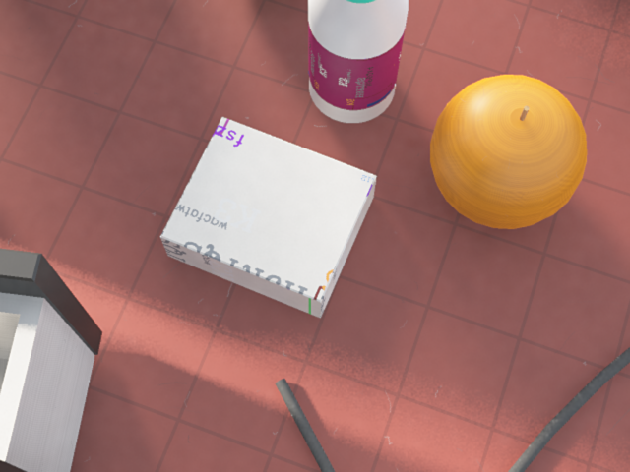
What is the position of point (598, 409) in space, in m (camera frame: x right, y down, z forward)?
(0.142, 0.087, 0.476)

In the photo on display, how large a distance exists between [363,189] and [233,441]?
14.3 centimetres

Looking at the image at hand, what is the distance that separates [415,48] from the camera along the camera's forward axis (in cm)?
55.2

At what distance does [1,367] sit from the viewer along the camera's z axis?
18.55 inches

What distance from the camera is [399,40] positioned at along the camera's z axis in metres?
0.476

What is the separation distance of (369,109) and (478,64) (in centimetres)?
7.6

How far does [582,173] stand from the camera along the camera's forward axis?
47.2 centimetres

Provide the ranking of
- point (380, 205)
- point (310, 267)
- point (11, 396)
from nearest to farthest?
1. point (11, 396)
2. point (310, 267)
3. point (380, 205)

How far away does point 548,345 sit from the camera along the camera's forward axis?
1.602 feet

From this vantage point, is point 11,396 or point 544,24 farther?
point 544,24

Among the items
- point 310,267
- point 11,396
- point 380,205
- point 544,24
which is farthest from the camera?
point 544,24

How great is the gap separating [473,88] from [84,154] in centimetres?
21.6

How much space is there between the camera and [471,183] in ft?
1.512

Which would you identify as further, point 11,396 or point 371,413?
point 371,413

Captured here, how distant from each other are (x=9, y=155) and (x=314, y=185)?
0.573 feet

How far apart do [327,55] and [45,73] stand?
17.5cm

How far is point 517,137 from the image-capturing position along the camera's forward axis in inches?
17.75

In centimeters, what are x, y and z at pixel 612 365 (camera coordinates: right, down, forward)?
(15.1, 6.5, 47.9)

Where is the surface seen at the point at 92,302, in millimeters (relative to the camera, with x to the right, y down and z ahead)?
(-117, 35, 496)

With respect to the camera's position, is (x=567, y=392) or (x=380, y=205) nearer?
(x=567, y=392)

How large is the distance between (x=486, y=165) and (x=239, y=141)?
0.427ft

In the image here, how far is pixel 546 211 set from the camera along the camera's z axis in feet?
1.540

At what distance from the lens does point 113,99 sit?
53.9cm
